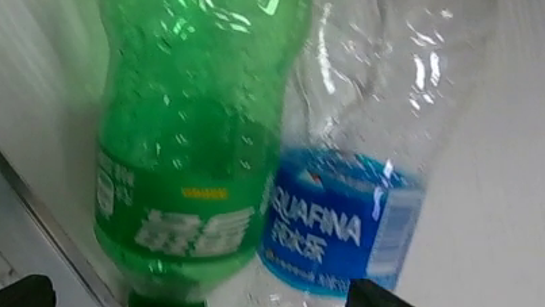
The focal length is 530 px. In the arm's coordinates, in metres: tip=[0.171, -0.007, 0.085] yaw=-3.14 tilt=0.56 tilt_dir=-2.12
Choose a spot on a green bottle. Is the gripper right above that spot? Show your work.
Green bottle: at (192, 144)
Where the gripper would land: (178, 256)
Offset right in the picture ≈ 0.005 m
Offset up in the picture ≈ 0.037 m
Picture right, in the arm's axes = (cos(yaw), sin(yaw)) = (cos(-3.14), sin(-3.14)) = (-1.000, -0.002)
Picture up, in the arm's axes = (-sin(yaw), cos(yaw)) = (0.002, -1.000)
Move = offset right × picture right + offset up × picture up = 0.005 × (-1.000, -0.002) + 0.037 × (0.002, -1.000) = (-0.005, -0.037) m
Goal = tip + move = (0.171, -0.007) + (-0.005, -0.037) = (0.166, -0.044) m
Length of the move = √((-0.005)² + (-0.037)²) = 0.037 m
Lined up (within 0.02 m)? 0.037 ≥ 0.02, so no
